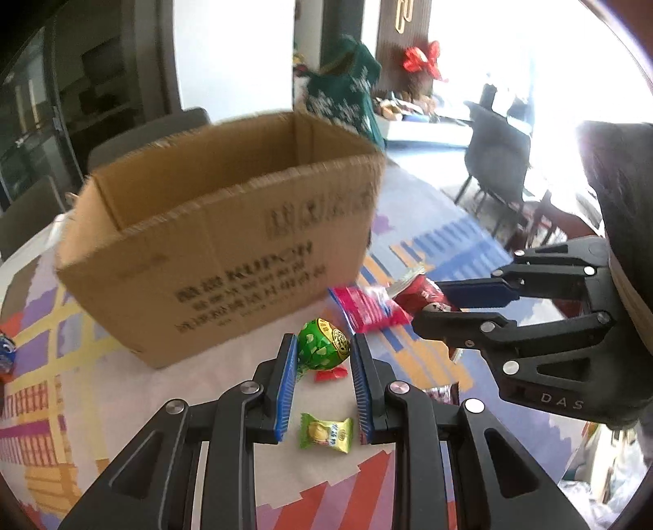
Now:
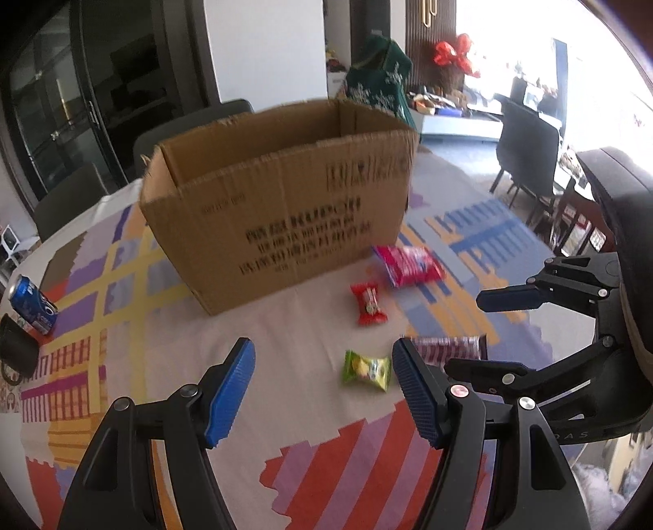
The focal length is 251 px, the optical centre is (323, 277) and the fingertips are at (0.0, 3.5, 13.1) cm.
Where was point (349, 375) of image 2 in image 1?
[306, 442]
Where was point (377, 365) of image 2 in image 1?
[337, 430]
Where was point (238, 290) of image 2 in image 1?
[180, 346]
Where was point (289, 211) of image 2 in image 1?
[223, 266]
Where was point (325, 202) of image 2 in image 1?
[268, 251]
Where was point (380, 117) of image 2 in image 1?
[340, 133]
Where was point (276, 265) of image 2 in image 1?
[218, 320]
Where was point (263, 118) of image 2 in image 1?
[204, 141]
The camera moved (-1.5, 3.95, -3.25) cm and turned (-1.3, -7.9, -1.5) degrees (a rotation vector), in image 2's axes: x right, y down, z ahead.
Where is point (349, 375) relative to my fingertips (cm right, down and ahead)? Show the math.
Match in image 1: (306, 442)
Lens distortion: too large to triangulate
Depth ≈ 19.9 cm
Right of the camera ≈ 2.2 cm
Down from the camera ≈ 8.2 cm
From the fingertips = (right, down, depth) - fingertips = (2.2, 8.2, 19.9) - (0.0, 3.5, 13.1) = (2.2, 4.7, 6.8) cm
Would the fingertips close on that exact spot? no
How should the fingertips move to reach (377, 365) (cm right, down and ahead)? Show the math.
Match in image 1: (337, 430)
Lens distortion: too large to triangulate
Depth ≈ 19.8 cm
Right of the camera ≈ 4.5 cm
Down from the camera ≈ 7.4 cm
From the fingertips = (right, down, depth) - fingertips = (4.5, 7.4, 19.8) - (0.0, 3.5, 13.1) = (4.5, 3.9, 6.7) cm
Would the fingertips close on that exact spot? no
